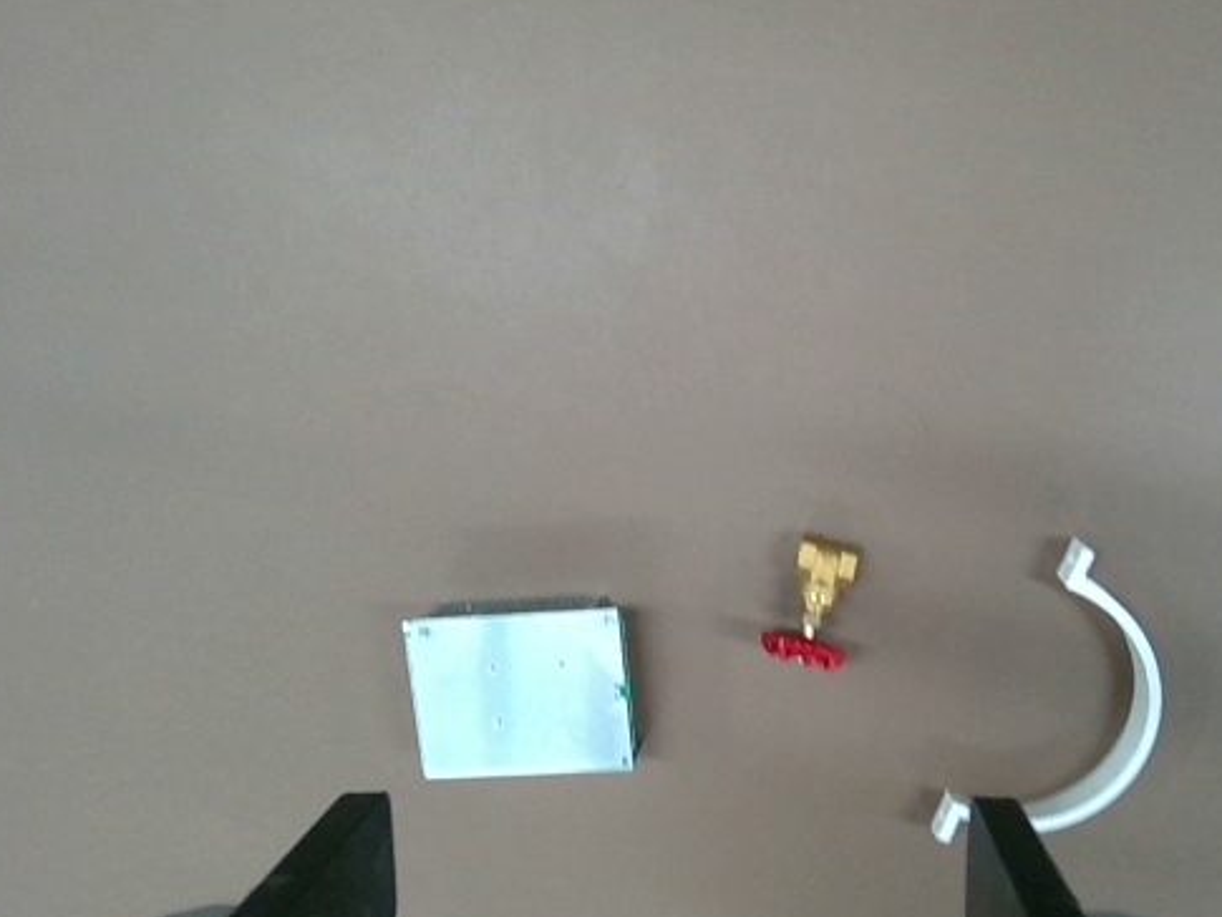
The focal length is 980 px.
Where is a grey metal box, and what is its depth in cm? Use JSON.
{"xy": [522, 689], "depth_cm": 57.5}
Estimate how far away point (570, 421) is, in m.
0.59
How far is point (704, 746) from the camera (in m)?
0.61
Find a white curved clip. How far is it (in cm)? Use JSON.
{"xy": [1147, 711], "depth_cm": 56.8}
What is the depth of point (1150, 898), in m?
0.61
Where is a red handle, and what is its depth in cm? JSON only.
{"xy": [802, 651], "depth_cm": 56.2}
